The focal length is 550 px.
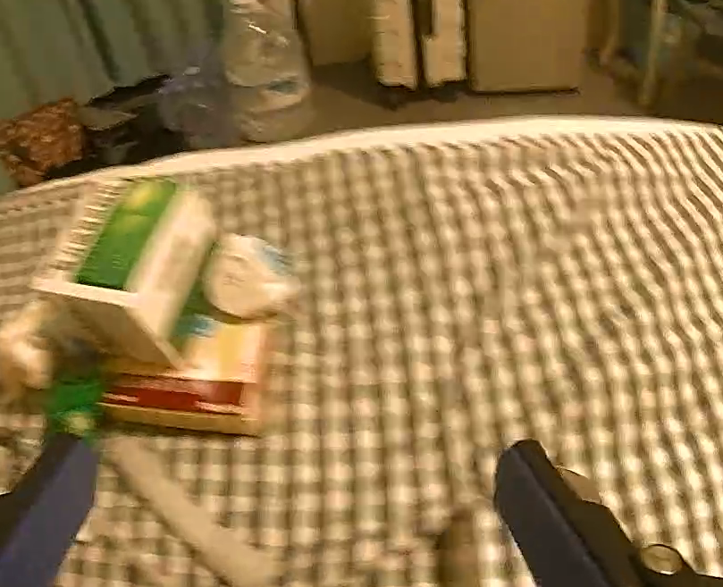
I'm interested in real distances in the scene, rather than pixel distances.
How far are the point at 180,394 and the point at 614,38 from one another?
6.322 ft

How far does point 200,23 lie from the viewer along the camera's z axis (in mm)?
1792

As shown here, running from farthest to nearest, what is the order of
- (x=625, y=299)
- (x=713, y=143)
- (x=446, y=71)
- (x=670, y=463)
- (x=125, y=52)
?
(x=125, y=52)
(x=446, y=71)
(x=713, y=143)
(x=625, y=299)
(x=670, y=463)

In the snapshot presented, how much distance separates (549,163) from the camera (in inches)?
17.34

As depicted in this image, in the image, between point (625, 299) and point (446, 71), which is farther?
point (446, 71)

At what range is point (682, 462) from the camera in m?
0.286

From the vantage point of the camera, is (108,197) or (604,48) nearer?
(108,197)

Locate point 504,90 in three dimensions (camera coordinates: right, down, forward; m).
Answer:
(0.464, -0.634, 1.622)

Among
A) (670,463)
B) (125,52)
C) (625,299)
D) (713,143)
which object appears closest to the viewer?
(670,463)

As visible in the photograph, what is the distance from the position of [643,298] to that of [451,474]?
0.188 metres

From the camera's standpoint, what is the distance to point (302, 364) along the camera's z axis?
36.2 centimetres

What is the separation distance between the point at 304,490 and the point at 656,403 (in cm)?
22.7

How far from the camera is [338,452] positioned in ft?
1.055

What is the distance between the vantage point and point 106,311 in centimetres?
28.4

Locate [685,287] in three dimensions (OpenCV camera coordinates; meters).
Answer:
(0.242, -0.004, 0.359)

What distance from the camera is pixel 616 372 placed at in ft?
1.074

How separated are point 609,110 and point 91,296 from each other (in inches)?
65.83

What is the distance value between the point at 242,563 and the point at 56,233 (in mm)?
355

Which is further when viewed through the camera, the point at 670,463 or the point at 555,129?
the point at 555,129

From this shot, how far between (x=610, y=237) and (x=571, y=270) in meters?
0.050

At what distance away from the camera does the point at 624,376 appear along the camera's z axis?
325 mm

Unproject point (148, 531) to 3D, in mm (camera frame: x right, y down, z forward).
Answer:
(-126, 146, 295)

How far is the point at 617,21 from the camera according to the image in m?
1.606
